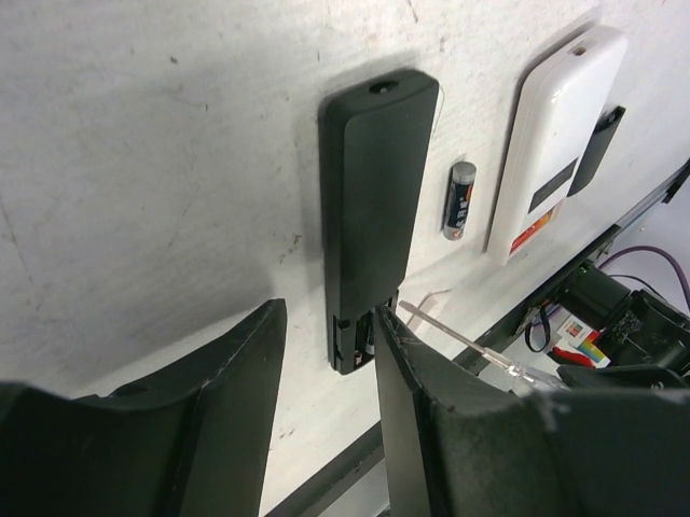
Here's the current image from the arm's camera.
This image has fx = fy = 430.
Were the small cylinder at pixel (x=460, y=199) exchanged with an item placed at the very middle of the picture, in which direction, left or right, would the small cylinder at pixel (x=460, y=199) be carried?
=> left
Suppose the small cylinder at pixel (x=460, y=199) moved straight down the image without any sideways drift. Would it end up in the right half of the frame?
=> yes
